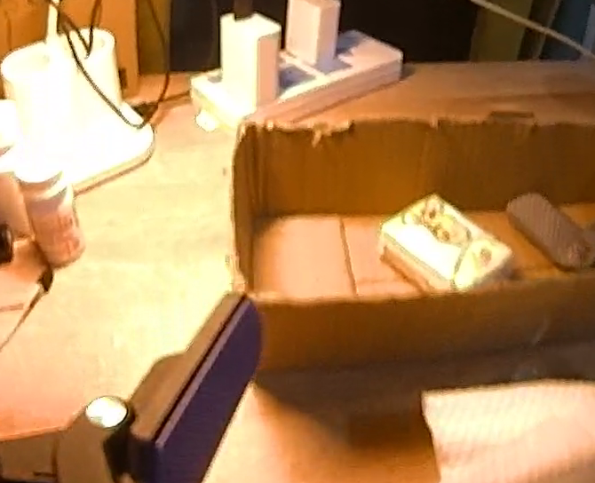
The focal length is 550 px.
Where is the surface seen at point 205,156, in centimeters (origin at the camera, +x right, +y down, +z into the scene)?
(-6.9, -6.0, 39.4)

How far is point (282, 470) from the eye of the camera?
22.6cm

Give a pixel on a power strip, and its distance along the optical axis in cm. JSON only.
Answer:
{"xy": [301, 84], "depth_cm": 42.4}

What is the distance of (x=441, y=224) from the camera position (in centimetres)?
29.9

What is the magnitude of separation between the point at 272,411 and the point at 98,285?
12.5 cm

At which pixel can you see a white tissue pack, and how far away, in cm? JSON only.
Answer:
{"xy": [448, 250], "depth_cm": 28.5}

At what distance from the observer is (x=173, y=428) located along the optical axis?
84mm

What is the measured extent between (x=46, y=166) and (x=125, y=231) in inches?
2.86

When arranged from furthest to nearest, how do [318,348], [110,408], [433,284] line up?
[433,284], [318,348], [110,408]

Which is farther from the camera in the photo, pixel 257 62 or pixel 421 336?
pixel 257 62

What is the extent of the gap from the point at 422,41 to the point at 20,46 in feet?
2.716

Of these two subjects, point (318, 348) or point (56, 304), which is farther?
point (56, 304)

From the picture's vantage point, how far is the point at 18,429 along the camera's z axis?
229mm

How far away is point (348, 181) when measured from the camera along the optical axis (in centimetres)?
32.6

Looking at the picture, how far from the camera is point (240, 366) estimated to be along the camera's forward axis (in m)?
0.110

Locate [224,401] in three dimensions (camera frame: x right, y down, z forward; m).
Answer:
(-0.015, 0.031, 0.103)

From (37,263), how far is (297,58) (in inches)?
11.06

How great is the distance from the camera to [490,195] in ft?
1.113

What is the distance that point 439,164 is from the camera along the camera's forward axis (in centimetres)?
32.4

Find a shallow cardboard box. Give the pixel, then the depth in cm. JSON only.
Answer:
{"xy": [443, 326], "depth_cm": 23.6}
